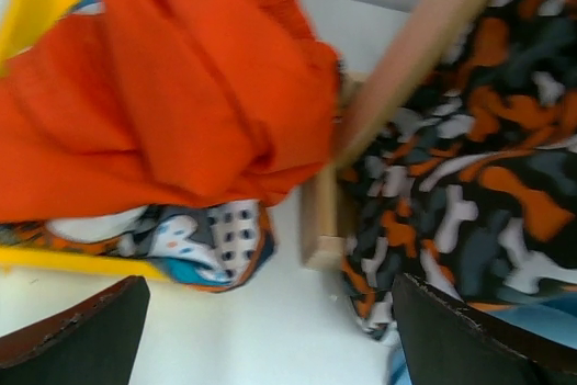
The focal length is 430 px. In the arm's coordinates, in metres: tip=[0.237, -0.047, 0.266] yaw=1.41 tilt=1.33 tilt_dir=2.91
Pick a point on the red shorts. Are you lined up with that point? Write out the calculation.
Red shorts: at (138, 110)
Going straight down, the gripper lands at: (194, 372)
Offset right in the image ≈ -0.065 m
Offset up in the image ≈ 0.168 m
Image right, in the arm's axes = (cos(yaw), sin(yaw)) = (cos(1.41), sin(1.41)) = (0.160, 0.987)
Image up, in the arm's axes = (-sin(yaw), cos(yaw)) = (-0.987, 0.160)
Move = offset right × image right + offset up × image up = -0.065 × (0.160, 0.987) + 0.168 × (-0.987, 0.160) = (-0.176, -0.037) m
New position = tip + move = (0.237, -0.047) + (-0.176, -0.037) = (0.061, -0.084) m
Distance to move = √((-0.176)² + (-0.037)²) = 0.180 m
Lined up (within 0.02 m)? 0.180 ≥ 0.02, so no
